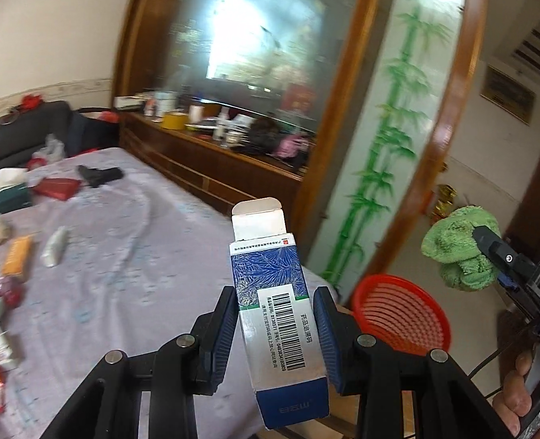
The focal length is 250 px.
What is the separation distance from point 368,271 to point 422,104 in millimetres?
478

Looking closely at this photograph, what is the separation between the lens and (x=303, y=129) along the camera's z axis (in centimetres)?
74.7

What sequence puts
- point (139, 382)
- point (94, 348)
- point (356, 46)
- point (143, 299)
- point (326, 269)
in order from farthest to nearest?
point (326, 269) > point (356, 46) > point (143, 299) > point (94, 348) > point (139, 382)

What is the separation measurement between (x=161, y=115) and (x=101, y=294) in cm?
90.5

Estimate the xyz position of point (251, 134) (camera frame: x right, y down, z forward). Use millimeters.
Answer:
(-56, -252, 699)

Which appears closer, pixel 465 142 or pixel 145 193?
pixel 145 193

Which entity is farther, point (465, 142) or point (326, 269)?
point (465, 142)

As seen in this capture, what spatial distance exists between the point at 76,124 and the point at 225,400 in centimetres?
150.6

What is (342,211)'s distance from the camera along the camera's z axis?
0.760 metres

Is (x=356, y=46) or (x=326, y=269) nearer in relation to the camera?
(x=356, y=46)

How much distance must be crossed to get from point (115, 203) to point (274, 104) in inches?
22.96

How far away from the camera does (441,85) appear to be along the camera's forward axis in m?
0.458

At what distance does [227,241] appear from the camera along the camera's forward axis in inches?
19.14

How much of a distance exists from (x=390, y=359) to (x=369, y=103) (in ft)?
2.284

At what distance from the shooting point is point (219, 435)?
0.617ft

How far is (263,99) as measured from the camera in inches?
31.21

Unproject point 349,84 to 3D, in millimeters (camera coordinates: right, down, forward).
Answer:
(181, -315, 492)

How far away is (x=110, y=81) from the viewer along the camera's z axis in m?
1.354

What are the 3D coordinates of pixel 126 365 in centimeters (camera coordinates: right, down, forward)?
(-4.8, 4.7, 6.1)

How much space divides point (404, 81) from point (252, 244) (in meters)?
0.666

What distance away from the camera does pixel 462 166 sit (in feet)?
9.529

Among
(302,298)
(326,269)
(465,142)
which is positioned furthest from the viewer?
(465,142)

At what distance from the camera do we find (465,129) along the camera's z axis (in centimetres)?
271.4
